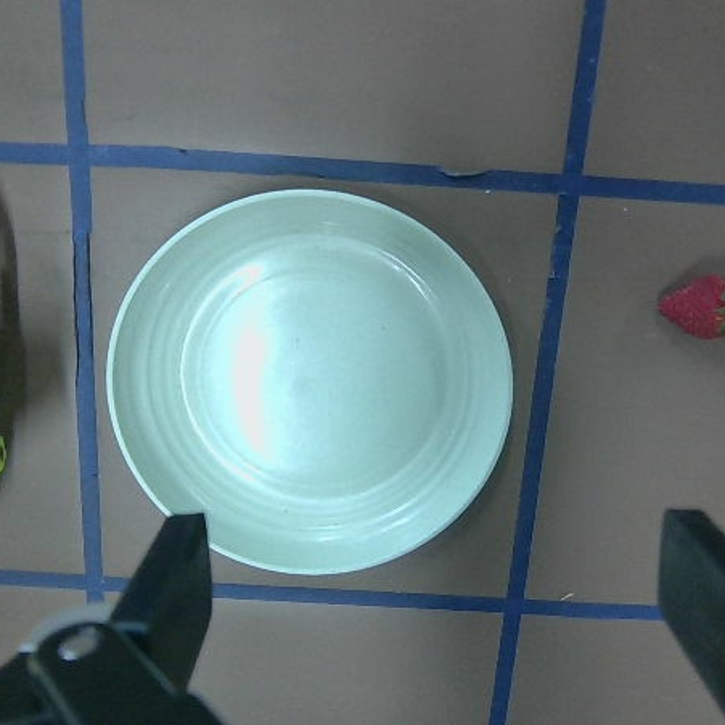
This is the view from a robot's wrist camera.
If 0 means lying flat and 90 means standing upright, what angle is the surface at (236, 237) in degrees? About 26 degrees
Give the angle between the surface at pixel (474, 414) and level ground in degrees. About 24 degrees
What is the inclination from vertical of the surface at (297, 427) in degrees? About 89 degrees
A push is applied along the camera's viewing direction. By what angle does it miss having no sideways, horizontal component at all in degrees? About 17 degrees
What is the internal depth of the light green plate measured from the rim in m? About 0.02 m
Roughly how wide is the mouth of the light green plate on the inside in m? About 0.19 m
